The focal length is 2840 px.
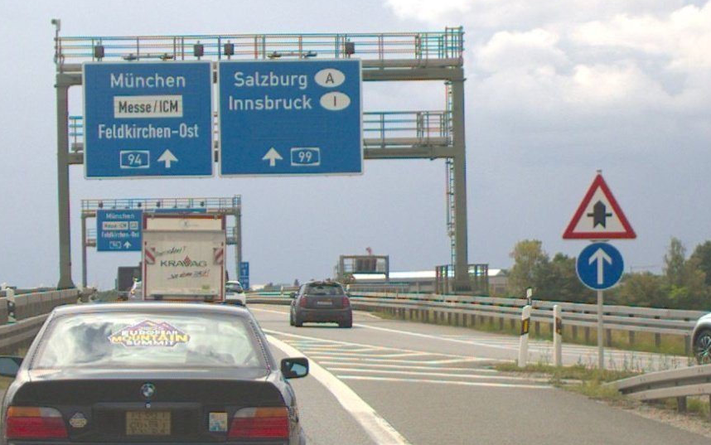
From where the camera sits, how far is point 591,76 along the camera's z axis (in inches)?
1733

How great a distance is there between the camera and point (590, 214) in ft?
144

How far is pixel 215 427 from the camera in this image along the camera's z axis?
13649 millimetres

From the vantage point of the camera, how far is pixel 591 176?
44.1 metres

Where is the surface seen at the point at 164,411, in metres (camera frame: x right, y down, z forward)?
(-0.92, 0.90, 13.65)

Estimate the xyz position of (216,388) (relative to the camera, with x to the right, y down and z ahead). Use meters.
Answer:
(-0.67, 0.80, 13.78)

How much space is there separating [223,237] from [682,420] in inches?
1786

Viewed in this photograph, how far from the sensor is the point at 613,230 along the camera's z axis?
44.0 m

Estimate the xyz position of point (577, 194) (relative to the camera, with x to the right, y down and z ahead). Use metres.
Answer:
(3.40, -0.42, 43.77)

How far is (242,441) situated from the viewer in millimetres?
13707

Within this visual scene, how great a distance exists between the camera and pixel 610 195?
43977mm

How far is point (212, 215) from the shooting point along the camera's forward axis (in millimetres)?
73589

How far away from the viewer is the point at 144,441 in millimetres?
13731
